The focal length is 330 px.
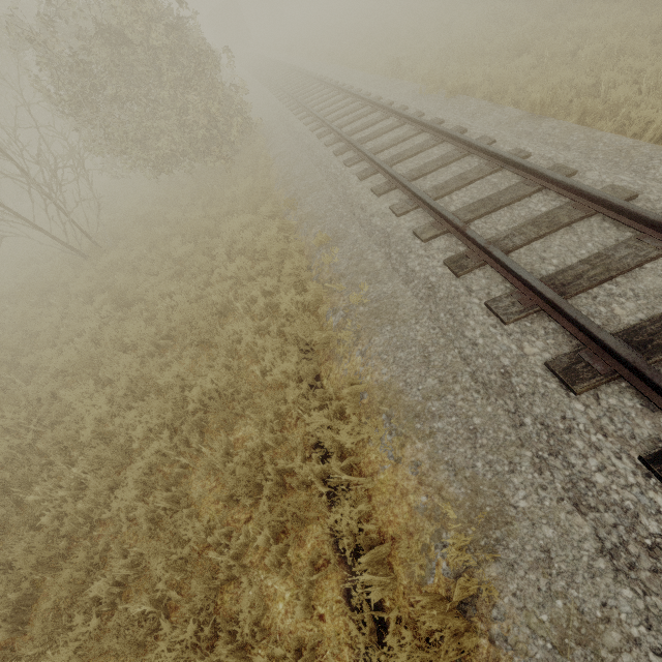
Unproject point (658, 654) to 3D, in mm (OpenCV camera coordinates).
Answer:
(1978, 1953, 2000)

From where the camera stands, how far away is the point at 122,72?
364 inches

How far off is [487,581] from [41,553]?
17.6 feet

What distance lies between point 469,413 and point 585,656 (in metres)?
1.75

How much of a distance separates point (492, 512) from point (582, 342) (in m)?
1.81

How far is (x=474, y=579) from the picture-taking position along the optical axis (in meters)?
2.52

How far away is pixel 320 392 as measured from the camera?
177 inches

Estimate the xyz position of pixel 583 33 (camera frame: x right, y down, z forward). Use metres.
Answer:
(7.48, -8.79, 9.79)

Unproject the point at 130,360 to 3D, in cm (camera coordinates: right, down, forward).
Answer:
(-371, 55, 614)

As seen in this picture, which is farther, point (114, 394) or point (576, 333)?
point (114, 394)

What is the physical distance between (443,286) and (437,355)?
1048 mm

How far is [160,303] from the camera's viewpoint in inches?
285

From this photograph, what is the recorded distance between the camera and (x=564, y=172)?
5012 mm

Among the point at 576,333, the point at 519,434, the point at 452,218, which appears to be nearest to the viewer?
the point at 519,434

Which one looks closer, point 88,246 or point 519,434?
point 519,434

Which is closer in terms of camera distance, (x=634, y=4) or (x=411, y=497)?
(x=411, y=497)

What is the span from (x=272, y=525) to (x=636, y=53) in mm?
12147

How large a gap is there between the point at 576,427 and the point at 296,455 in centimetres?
301

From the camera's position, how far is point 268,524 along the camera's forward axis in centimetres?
352

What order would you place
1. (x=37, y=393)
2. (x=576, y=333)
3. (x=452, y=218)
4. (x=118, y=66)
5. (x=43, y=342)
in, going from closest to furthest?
(x=576, y=333) < (x=452, y=218) < (x=37, y=393) < (x=43, y=342) < (x=118, y=66)

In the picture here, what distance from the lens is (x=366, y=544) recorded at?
3225 millimetres

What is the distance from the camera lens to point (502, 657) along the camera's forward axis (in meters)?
2.27

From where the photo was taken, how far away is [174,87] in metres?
10.3
